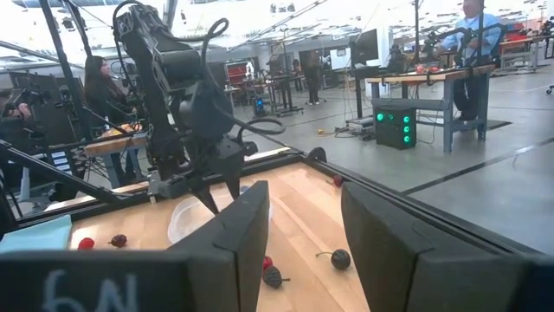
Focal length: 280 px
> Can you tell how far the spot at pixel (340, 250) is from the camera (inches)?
15.4 inches or so.
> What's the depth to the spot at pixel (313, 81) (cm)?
It's about 497.2 centimetres away.
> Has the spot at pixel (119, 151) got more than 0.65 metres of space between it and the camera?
yes
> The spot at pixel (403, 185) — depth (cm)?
About 237.6 centimetres from the camera.
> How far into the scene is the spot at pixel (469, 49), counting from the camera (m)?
Around 2.970 metres.
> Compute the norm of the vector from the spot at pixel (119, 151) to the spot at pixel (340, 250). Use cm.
About 149.4 centimetres.
